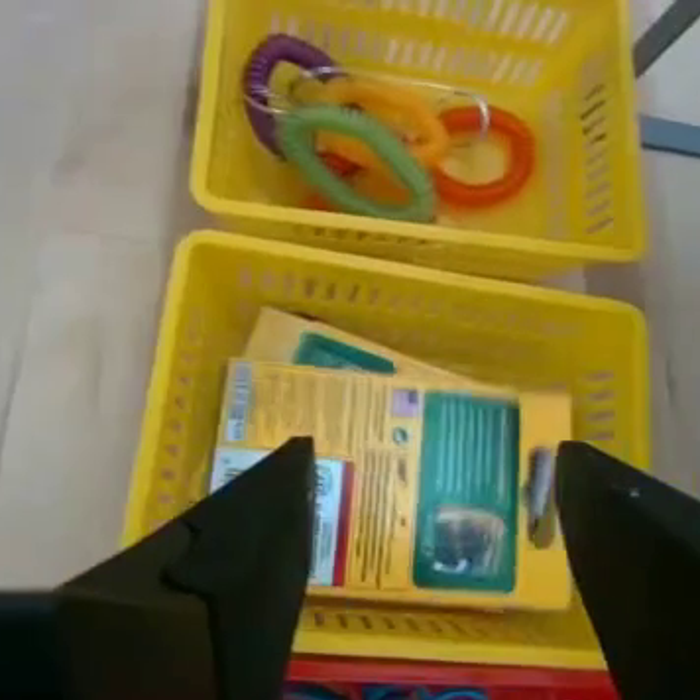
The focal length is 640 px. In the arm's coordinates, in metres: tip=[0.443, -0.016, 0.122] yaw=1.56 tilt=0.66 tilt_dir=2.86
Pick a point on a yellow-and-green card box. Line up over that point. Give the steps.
Yellow-and-green card box: at (398, 482)
Going straight down, the gripper lands at: (348, 496)
Error right in the picture: about 0.016 m
Error up in the picture: about 0.005 m
Picture right, in the arm's axes = (cos(yaw), sin(yaw)) = (cos(1.56), sin(1.56)) = (0.011, 1.000)
Picture up, in the arm's axes = (-sin(yaw), cos(yaw)) = (-1.000, 0.011)
Move = error right * picture right + error up * picture up = 0.016 * (0.011, 1.000) + 0.005 * (-1.000, 0.011) = (-0.005, 0.016) m
New position = tip + move = (0.443, -0.016) + (-0.005, 0.016) = (0.438, 0.000) m
Distance to move = sqrt((-0.005)^2 + 0.016^2) = 0.017 m
Already lined up (within 0.02 m)? 0.017 < 0.02, so yes
